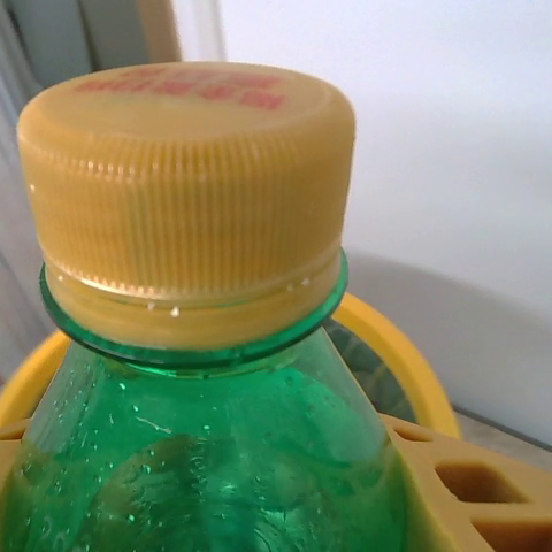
Do you know how wide the cap is?
=> approximately 4.3cm
Give me the range from the camera to the bottle.
=> approximately 6.1cm
